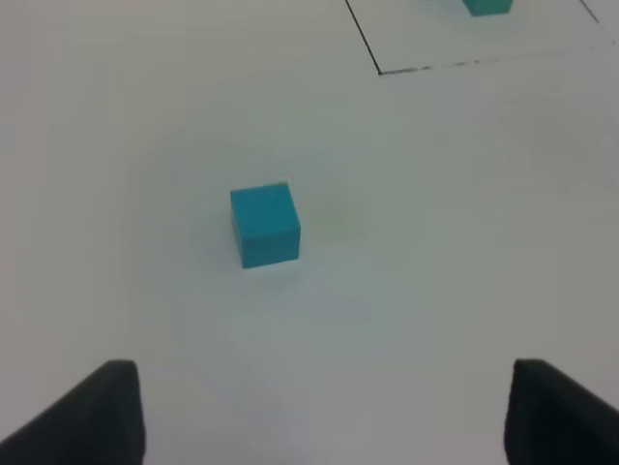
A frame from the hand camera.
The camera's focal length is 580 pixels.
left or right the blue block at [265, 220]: Left.
